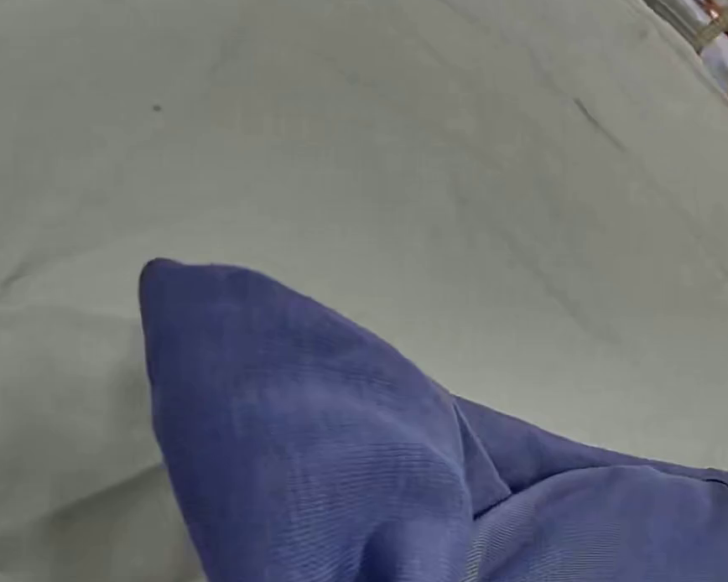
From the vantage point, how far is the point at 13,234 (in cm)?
11.3

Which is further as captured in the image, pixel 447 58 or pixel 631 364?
pixel 447 58

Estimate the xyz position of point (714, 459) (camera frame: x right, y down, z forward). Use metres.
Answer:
(0.195, 0.081, 0.206)

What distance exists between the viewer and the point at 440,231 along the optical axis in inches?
6.94

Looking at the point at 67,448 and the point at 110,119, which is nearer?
the point at 67,448

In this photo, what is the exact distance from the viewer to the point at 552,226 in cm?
21.1

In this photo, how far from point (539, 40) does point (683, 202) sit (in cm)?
16.0

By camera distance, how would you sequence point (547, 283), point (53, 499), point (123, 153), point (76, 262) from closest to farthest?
point (53, 499), point (76, 262), point (123, 153), point (547, 283)

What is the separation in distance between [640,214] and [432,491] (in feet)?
0.840

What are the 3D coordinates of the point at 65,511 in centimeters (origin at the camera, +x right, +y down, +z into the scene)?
(-7.1, 4.7, 8.8)

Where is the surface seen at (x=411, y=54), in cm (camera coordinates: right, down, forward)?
(2.2, -12.0, 22.5)

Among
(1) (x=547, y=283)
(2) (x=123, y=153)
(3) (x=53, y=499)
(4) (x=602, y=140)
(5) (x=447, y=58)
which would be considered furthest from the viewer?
(4) (x=602, y=140)

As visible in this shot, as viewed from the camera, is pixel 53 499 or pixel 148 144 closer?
pixel 53 499

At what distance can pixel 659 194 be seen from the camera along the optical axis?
293 mm

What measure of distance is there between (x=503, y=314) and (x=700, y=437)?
0.147m

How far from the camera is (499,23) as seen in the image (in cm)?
29.7

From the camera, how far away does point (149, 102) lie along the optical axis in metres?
0.150

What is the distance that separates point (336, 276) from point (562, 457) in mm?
99

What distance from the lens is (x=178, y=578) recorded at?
9.2cm

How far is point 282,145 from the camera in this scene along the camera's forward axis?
0.536 feet

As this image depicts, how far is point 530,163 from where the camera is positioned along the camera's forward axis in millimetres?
226

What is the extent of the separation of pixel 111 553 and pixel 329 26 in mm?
225

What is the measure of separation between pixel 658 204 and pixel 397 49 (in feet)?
0.649
